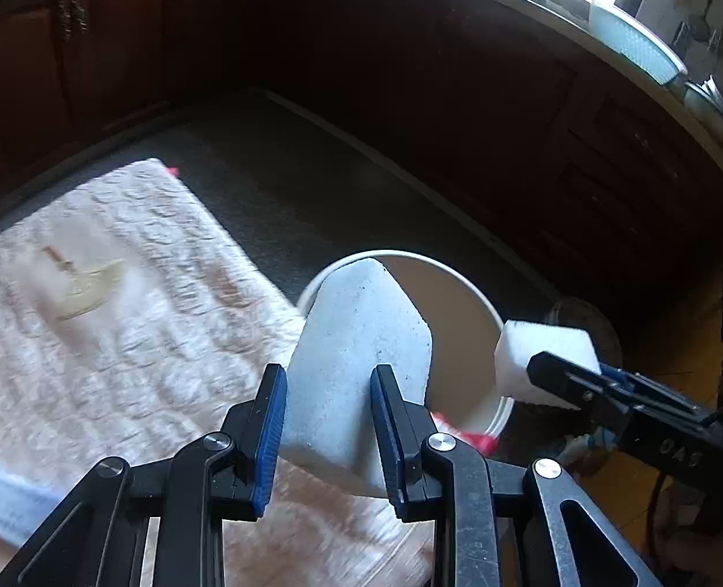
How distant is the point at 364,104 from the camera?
1.172 metres

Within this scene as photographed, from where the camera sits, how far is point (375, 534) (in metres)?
0.153

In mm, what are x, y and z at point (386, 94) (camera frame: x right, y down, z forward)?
(101, -679, 1091)

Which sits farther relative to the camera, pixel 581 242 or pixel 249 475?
pixel 581 242

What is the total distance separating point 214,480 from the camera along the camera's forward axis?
0.218ft

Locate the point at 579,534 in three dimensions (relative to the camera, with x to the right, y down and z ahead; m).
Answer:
(0.047, 0.050, 0.051)

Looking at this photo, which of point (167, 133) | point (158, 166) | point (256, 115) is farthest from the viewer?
point (256, 115)

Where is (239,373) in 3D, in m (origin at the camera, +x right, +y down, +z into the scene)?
(-0.078, 0.052, 0.217)

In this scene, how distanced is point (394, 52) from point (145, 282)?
109.5 centimetres

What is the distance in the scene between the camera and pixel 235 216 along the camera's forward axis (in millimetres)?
1020

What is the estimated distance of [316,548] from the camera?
0.487ft

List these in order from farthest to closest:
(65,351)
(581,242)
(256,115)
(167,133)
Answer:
(256,115) > (167,133) > (581,242) > (65,351)

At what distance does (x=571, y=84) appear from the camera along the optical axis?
69.8 cm

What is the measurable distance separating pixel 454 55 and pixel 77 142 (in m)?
1.287

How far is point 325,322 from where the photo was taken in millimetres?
129

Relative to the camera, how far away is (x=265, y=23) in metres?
1.148

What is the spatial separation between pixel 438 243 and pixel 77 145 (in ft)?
4.347

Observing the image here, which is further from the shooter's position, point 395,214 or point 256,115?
point 256,115

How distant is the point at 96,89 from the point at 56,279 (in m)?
1.094

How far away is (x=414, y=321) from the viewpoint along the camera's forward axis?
6.10 inches

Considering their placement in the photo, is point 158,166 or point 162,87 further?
point 162,87

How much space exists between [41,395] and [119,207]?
18.8 centimetres

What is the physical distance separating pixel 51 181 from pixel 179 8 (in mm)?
777
